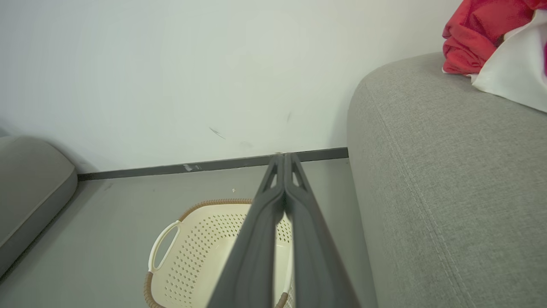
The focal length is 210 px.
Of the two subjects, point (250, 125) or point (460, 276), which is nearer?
point (460, 276)

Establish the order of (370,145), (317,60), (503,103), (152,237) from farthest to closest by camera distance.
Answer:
(152,237)
(317,60)
(370,145)
(503,103)

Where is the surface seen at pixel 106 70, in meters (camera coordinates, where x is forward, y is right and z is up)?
(0.596, -0.464, 0.226)

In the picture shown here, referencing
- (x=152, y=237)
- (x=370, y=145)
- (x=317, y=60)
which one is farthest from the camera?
(x=152, y=237)

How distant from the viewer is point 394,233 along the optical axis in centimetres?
22.2

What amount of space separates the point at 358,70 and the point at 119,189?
995 millimetres

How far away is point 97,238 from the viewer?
717mm

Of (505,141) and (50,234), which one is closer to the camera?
(505,141)

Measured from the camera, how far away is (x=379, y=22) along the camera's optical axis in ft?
1.381

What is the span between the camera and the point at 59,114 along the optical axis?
74.7 centimetres

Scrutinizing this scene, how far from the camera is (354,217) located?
0.538 meters

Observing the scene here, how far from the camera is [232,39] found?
1.605ft

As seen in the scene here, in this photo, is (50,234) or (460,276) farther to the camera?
(50,234)

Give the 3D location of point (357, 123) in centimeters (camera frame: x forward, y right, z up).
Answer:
(39.0, 15.9, 4.9)

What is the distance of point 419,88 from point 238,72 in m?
0.399

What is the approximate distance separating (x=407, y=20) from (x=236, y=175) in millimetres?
632

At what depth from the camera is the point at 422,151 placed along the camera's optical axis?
8.88 inches

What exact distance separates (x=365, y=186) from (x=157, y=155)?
0.764 meters

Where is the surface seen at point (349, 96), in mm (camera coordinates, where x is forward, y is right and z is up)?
(544, 202, 136)

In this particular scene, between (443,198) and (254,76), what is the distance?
0.469 meters

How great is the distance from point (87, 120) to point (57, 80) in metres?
0.154

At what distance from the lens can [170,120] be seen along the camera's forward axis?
27.25 inches

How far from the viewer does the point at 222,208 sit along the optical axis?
505 millimetres
